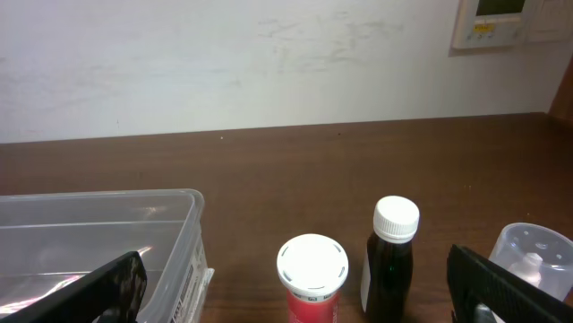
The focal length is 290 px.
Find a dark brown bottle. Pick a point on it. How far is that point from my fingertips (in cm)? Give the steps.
Where the fingertips would meet: pixel (283, 267), depth ≈ 9.5 cm
Dark brown bottle: pixel (389, 259), depth ≈ 20.8 cm
Forward = object depth - fingertip depth = 20.8 - 9.5 = 11.3 cm
Right of the fingertips ≈ 7.6 cm
Down from the fingertips ≈ 3.6 cm
Straight-line distance = √(forward² + right² + down²) = √(11.3² + 7.6² + 3.6²) = 14.1 cm
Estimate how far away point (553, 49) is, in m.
0.554
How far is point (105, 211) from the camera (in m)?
0.269
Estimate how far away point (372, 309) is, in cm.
23.4
